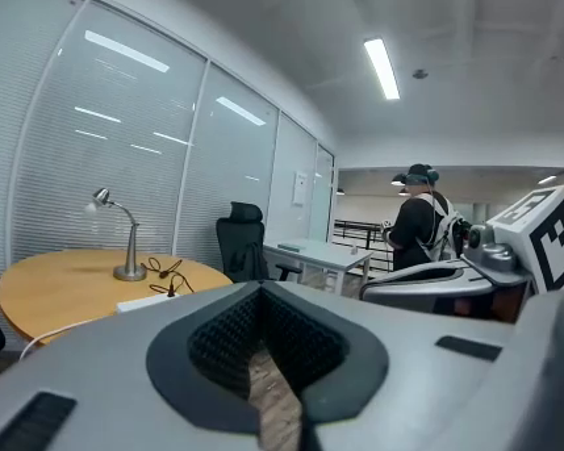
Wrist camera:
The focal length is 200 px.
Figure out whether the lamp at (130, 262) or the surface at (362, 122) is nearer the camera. lamp at (130, 262)
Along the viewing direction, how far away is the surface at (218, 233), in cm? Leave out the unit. 145.9
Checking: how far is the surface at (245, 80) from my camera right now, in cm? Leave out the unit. 161.3
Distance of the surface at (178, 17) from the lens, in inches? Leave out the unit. 36.3
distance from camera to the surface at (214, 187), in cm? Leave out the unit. 159.3
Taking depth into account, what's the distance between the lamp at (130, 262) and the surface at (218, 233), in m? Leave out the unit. 0.760
